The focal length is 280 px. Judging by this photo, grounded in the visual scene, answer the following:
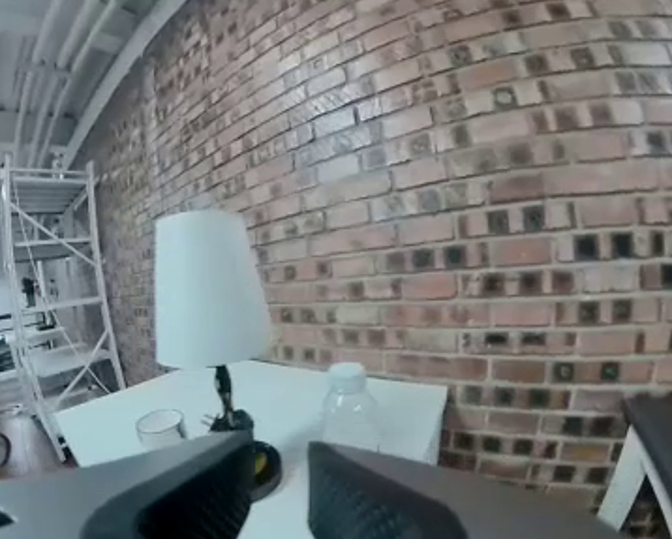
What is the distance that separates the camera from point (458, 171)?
1.900 ft

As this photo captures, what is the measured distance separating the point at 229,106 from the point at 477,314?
95.6cm

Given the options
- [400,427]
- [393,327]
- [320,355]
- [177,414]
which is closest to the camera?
[177,414]

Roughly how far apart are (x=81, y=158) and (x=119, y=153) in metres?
0.978

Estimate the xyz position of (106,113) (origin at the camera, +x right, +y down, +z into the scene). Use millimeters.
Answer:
(-1487, -1124, 1410)

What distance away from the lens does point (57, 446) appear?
41.60 inches

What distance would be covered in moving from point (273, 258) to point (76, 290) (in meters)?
2.494

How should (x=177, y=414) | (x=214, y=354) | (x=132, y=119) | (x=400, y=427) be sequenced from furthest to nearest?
(x=132, y=119) → (x=400, y=427) → (x=177, y=414) → (x=214, y=354)

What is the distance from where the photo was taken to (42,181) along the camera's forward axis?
3.988 feet

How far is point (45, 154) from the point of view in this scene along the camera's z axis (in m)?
1.847

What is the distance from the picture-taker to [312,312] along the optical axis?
776 mm

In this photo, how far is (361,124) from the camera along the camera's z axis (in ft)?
2.180

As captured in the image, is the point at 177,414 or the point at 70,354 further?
the point at 70,354

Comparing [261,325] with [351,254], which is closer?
[261,325]

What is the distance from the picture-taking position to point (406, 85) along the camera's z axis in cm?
60.5

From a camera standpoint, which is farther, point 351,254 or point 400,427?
point 351,254

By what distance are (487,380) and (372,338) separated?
0.279 m

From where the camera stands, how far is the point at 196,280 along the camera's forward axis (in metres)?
0.282

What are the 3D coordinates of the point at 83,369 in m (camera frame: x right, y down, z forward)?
(-1.668, 0.653, 1.343)

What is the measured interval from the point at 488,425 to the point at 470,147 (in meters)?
0.596

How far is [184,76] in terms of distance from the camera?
968 millimetres

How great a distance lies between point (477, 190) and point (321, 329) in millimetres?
503

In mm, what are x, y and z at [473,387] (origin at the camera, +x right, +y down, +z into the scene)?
(315, 253, 588)
